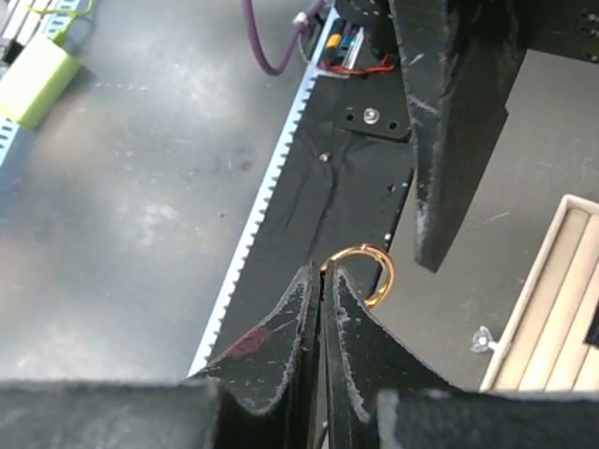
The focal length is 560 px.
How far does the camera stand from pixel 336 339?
0.10m

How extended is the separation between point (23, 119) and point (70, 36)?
0.387ft

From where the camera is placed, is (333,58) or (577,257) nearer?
(577,257)

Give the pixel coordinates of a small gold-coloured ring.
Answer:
(375,255)

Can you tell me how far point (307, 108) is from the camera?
0.49 metres

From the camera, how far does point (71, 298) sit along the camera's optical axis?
54.9 centimetres

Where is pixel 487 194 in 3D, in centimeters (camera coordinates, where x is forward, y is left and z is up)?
(41.1, -14.3, 2.3)

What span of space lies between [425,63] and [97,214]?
48.6 cm

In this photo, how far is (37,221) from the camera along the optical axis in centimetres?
59.5

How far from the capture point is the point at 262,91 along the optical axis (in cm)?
52.4

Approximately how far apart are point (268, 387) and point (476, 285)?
351 mm

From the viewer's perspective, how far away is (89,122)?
602 millimetres

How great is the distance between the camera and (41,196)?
60.2cm

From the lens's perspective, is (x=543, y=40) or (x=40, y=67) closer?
(x=543, y=40)

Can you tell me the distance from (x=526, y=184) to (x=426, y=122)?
29.0 cm

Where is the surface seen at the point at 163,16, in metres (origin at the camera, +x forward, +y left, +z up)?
(0.601, 0.146, 0.225)

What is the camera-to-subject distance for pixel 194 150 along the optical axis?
21.09 inches

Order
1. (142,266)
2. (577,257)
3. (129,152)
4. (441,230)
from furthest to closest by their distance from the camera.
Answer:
(129,152)
(142,266)
(577,257)
(441,230)
